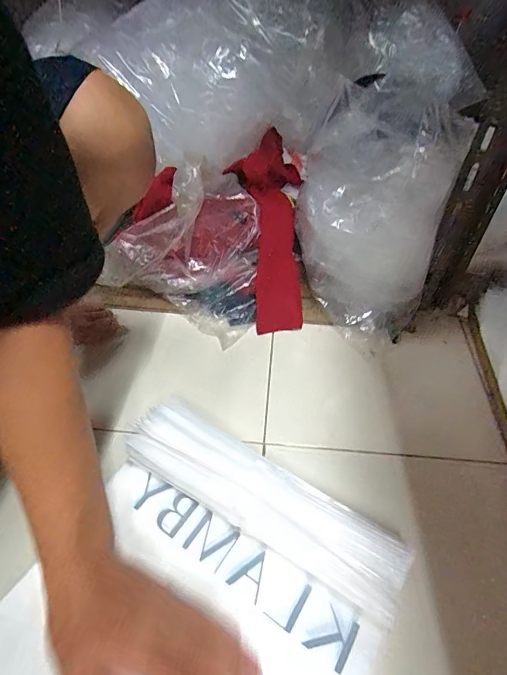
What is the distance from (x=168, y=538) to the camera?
389 mm

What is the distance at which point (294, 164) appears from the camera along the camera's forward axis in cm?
67.8

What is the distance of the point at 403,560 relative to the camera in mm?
333

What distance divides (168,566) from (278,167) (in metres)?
0.615

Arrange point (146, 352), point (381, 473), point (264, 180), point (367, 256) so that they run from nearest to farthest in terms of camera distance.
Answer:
point (381, 473), point (367, 256), point (146, 352), point (264, 180)

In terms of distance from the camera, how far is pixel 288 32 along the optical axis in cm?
56.0

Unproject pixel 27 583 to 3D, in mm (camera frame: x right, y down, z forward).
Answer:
(-221, 241, 379)

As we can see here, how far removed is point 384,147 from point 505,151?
148 millimetres

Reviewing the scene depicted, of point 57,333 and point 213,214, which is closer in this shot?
point 57,333

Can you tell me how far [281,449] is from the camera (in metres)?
0.465

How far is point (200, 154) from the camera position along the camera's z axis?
0.578 metres

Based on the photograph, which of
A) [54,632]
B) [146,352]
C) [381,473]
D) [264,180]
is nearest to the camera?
[54,632]

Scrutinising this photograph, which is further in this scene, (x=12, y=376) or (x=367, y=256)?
(x=367, y=256)

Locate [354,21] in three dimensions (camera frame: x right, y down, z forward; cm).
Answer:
(18.0, -56.2, 68.7)

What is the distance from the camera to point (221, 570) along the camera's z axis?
37.0cm

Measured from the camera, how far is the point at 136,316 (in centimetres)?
61.3

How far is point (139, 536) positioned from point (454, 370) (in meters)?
0.459

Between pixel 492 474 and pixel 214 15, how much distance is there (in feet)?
2.405

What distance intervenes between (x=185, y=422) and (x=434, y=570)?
301 millimetres

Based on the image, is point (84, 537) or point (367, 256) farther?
point (367, 256)

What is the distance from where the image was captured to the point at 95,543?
30.6 cm

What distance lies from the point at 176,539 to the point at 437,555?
0.272 m

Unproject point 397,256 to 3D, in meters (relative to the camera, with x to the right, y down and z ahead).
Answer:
(0.183, -0.103, 0.486)
